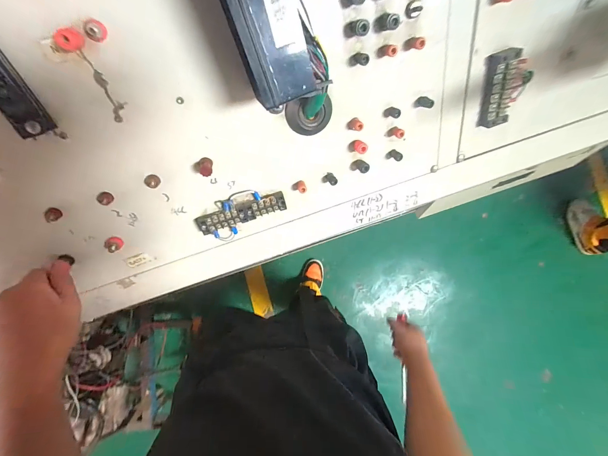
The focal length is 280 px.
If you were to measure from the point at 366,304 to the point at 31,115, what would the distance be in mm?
1354

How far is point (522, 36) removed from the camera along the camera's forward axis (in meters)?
0.355

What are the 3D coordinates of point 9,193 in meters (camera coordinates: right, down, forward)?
(-0.326, -0.038, 0.311)

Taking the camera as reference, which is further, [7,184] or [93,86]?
[7,184]

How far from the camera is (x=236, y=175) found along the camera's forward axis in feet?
1.191

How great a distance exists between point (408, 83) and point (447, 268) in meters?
1.263

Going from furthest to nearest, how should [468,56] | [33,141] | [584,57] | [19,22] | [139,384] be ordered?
[139,384], [584,57], [468,56], [33,141], [19,22]

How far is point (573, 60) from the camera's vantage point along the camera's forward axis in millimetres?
391

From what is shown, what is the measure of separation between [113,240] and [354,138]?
342mm

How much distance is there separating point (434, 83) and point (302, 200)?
8.93 inches

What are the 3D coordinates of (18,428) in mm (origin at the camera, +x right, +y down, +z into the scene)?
(-265, 186, 262)

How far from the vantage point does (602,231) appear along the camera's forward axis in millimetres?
1308

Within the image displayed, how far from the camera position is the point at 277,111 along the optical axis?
328mm

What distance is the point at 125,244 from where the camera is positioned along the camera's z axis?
14.73 inches

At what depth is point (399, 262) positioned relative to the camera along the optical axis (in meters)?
1.406

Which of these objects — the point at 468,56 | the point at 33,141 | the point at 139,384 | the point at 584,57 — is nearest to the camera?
the point at 33,141

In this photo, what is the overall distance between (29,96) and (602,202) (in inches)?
86.64

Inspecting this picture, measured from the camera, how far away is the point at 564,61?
1.290 feet

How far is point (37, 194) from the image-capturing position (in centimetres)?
31.8

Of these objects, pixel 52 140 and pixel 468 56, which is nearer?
pixel 52 140

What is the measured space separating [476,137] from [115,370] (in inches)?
48.80

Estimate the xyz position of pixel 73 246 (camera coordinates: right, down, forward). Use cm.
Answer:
(-29.4, 2.4, 35.9)

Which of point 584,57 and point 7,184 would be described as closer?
point 7,184
